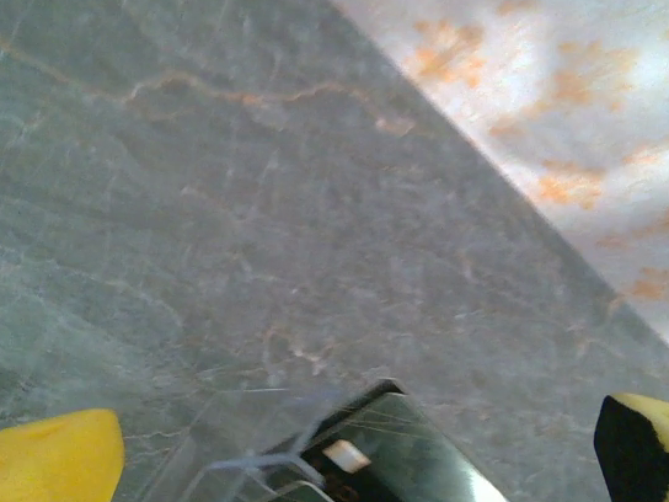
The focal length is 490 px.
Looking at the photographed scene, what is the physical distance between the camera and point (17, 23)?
0.703 ft

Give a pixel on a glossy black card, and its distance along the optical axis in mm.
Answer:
(418, 462), 145 mm

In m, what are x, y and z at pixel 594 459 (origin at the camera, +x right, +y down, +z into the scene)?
(0.198, 0.159, 0.361)

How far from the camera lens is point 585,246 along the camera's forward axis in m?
0.41

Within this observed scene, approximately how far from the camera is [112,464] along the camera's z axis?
94 millimetres

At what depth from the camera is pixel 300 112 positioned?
289mm

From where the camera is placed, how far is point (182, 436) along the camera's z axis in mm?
209

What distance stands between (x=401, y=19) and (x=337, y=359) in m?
0.23

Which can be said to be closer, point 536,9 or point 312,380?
point 312,380

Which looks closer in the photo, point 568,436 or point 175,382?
point 175,382

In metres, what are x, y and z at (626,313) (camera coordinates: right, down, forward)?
(0.275, 0.059, 0.445)

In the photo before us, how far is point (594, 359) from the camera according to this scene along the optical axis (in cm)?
39.4

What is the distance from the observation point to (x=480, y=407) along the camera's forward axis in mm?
309

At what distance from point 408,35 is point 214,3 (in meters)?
0.13

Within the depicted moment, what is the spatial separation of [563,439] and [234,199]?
290mm

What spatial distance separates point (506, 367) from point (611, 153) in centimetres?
17.0

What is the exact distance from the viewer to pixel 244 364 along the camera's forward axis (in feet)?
0.76

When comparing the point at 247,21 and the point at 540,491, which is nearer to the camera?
the point at 247,21
